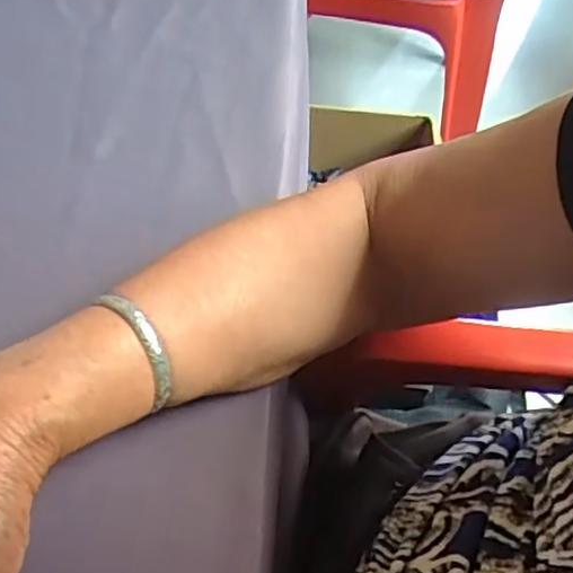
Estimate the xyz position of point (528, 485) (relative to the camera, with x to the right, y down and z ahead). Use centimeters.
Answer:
(10.0, 8.2, 30.4)

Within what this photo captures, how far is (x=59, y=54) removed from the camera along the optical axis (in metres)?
0.477

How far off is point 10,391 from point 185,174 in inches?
8.43

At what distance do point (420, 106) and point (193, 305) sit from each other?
4.268ft

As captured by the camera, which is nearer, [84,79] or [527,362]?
[527,362]

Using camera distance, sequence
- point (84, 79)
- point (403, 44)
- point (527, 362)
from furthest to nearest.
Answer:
point (403, 44)
point (84, 79)
point (527, 362)

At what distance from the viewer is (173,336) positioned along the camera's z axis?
0.948ft

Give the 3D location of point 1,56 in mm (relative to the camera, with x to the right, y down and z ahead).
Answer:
(-195, -157, 471)

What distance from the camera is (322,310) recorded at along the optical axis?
33.1 centimetres

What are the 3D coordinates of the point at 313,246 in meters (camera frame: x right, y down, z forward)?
(0.012, -0.018, 0.326)

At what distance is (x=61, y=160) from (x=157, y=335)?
0.643 feet

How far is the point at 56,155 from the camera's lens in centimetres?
43.2

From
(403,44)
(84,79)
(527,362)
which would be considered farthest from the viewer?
(403,44)

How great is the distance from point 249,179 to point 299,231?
126mm

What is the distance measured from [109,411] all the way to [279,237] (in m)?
0.109

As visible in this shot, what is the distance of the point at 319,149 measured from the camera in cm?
102.7

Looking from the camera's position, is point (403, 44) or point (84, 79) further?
point (403, 44)

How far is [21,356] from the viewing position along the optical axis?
261 millimetres

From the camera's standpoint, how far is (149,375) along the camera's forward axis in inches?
11.07

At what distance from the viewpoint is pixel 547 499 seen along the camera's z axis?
27.1 cm

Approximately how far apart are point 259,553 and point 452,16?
832 millimetres

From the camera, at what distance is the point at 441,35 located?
100.5 cm

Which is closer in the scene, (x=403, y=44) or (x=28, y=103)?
(x=28, y=103)
